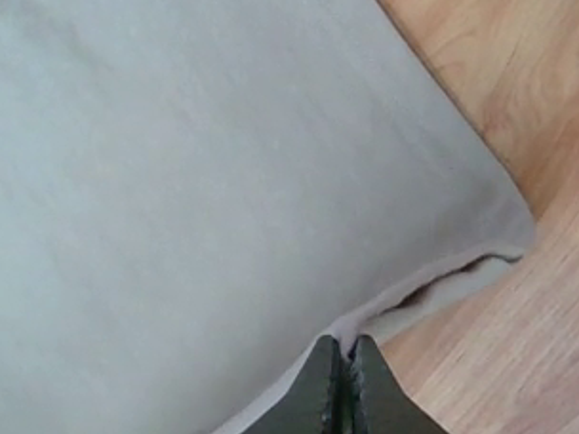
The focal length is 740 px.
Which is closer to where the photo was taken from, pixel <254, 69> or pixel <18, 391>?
Between pixel <18, 391> and pixel <254, 69>, the nearer to the camera turns out to be pixel <254, 69>.
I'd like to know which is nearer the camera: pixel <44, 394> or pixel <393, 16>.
Between pixel <44, 394> and pixel <393, 16>, the one closer to the camera is pixel <393, 16>.
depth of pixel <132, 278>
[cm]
From the viewpoint of this photo, pixel <132, 278> is 34.9 cm away.
